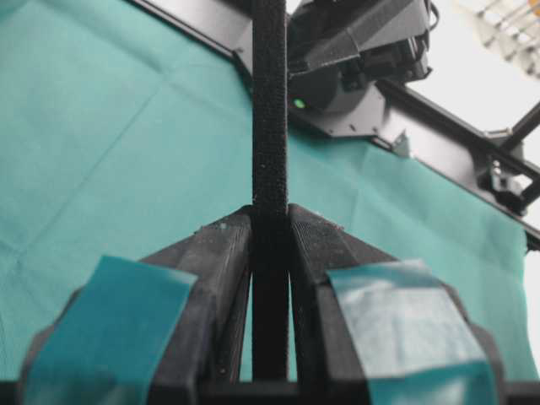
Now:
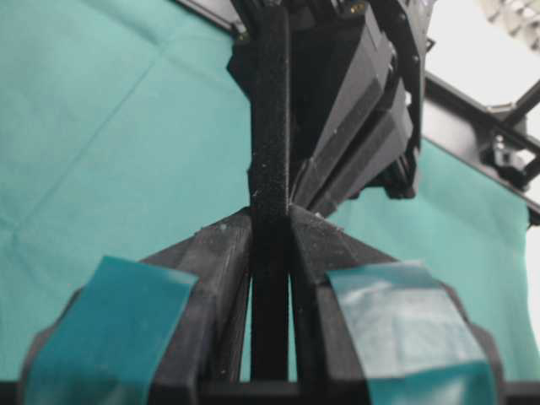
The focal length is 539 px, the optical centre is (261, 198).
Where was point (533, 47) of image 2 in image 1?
[529, 72]
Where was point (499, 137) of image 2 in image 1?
[496, 162]
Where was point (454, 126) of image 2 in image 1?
[452, 152]
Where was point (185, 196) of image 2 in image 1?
[187, 222]
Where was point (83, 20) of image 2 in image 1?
[88, 48]
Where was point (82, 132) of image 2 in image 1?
[86, 159]
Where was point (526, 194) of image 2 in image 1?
[523, 219]
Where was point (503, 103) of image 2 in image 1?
[499, 129]
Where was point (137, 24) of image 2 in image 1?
[141, 51]
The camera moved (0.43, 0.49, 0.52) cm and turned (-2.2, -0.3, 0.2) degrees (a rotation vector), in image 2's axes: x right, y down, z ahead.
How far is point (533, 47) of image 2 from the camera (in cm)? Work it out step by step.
Match in image 1: (529, 72)
Lens distortion: small
With the camera's turn undone = (529, 72) rotated by (2.2, 0.3, -0.2) degrees = (535, 49)
Parallax in x = 535 − 533 = 2 px, too small to triangulate
Depth by eye ≈ 295.5 cm
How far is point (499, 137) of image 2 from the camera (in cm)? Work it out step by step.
Match in image 1: (496, 162)
Lens distortion: small
With the camera's turn undone = (496, 162) rotated by (2.2, 0.3, -0.2) degrees = (500, 140)
Parallax in y = 140 − 137 = 3 px, too small to triangulate
Depth by eye ≈ 77.4 cm
